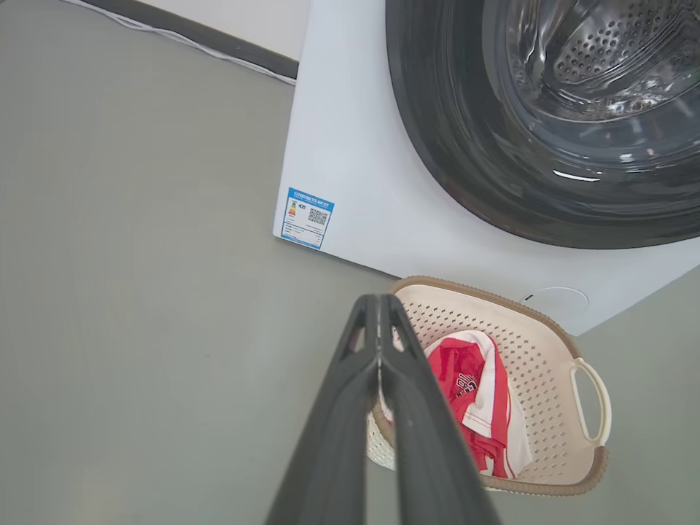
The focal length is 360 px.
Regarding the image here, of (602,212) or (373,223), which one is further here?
(373,223)

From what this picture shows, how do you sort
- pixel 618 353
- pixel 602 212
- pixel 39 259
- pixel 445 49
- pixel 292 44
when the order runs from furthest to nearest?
pixel 292 44
pixel 618 353
pixel 39 259
pixel 602 212
pixel 445 49

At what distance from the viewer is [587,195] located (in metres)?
0.397

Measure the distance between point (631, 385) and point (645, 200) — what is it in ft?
1.407

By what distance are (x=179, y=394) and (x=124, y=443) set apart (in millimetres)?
71

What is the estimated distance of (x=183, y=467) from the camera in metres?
0.407

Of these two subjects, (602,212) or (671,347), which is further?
(671,347)

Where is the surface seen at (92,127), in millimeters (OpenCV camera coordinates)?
(-469, -246, 674)

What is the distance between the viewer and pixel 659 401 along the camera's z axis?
615 millimetres

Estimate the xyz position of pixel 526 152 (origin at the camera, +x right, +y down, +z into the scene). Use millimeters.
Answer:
(200, -126, 389)

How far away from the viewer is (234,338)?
510mm

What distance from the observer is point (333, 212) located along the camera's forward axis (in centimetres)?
53.5

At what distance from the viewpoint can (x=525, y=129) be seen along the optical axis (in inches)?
14.93

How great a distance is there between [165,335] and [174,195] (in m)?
0.258

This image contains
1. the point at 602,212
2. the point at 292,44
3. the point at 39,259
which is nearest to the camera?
the point at 602,212

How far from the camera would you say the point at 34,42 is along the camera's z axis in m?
0.773

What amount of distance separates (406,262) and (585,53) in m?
0.360

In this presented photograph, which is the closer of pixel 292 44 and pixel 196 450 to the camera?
pixel 196 450

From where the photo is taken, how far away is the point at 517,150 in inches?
15.31

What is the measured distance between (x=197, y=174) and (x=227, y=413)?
1.399ft

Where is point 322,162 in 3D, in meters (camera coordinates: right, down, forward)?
(-0.037, -0.132, 0.472)

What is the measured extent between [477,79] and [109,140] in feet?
2.120

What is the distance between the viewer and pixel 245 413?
0.454 m
